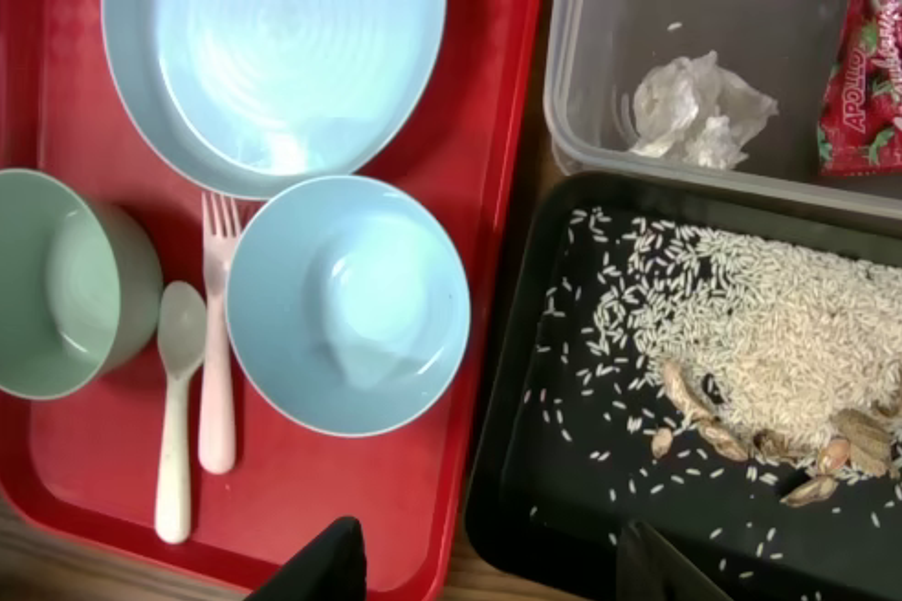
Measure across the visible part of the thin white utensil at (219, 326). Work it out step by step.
Physical size ≈ 15.6 cm
Endpoints: (217, 473), (222, 197)
Size in pixels = √((222 - 217)² + (473 - 197)²) = 276 px
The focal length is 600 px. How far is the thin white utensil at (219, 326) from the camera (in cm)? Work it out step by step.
Depth = focal length × physical size / size in pixels = 600 × 15.6 / 276 = 33.9 cm
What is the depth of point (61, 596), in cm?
39.0
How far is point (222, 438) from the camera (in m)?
0.34
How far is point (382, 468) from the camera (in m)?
0.33
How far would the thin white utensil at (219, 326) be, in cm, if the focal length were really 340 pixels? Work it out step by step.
Depth = focal length × physical size / size in pixels = 340 × 15.6 / 276 = 19.2 cm
